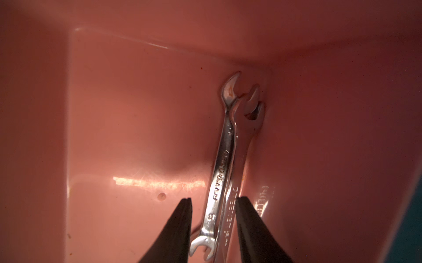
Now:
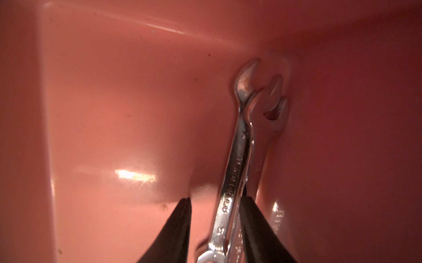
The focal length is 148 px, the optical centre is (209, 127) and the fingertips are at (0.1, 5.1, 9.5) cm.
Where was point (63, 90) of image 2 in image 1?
[83, 94]
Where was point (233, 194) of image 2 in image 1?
[222, 183]
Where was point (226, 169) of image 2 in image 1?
[215, 161]
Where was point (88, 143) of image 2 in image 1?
[100, 139]
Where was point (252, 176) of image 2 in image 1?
[237, 167]
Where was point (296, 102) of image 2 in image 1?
[271, 105]
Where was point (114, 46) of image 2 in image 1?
[126, 60]
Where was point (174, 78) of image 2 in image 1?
[173, 86]
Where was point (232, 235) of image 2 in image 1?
[221, 221]
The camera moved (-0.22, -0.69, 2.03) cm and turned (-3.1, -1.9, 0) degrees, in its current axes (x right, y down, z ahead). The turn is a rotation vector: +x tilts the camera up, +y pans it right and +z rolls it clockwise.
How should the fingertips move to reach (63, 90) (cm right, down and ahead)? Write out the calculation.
In image 1: (83, 94)
Lens distortion: small
With the camera's turn undone = (83, 94) rotated by (3.1, 1.9, 0) degrees = (90, 87)
Parallax in x = 90 - 63 = 27 px
Pixels from centre = 90 - 209 = -119 px
Depth = (focal length * move right - pixels from centre * move ahead) / parallax = (148 * (-0.22) - (-119) * 2.03) / 27 = (-32.56 - (-241.57)) / 27 = 209.01 / 27 = 7.7 cm
Right of the camera = (x - centre x) * depth / focal length = (63 - 209) * 7.7 / 148 = -7.6 cm
Down from the camera = (y - centre y) * depth / focal length = (90 - 127) * 7.7 / 148 = -1.9 cm
From the fingertips = (right, down, depth) - fingertips = (-7.6, -1.9, 7.7) - (0.1, 5.1, 9.5) = (-7.7, -7.0, -1.8) cm
Between the fingers? no
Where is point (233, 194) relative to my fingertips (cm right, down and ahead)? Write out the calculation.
In image 1: (222, 183)
Lens distortion: small
With the camera's turn undone = (222, 183) rotated by (3.1, 1.9, 0) degrees = (227, 174)
Parallax in y = 174 - 194 = -20 px
Pixels from centre = 174 - 127 = 47 px
Depth = (focal length * move down - pixels from centre * move ahead) / parallax = (148 * (-0.69) - 47 * 2.03) / (-20) = (-102.12 - 95.41) / (-20) = -197.53 / (-20) = 9.9 cm
Right of the camera ≈ 1.6 cm
Down from the camera ≈ 4.2 cm
From the fingertips = (right, down, depth) - fingertips = (1.6, 4.2, 9.9) - (0.1, 5.1, 9.5) = (1.5, -0.9, 0.4) cm
Between the fingers? maybe
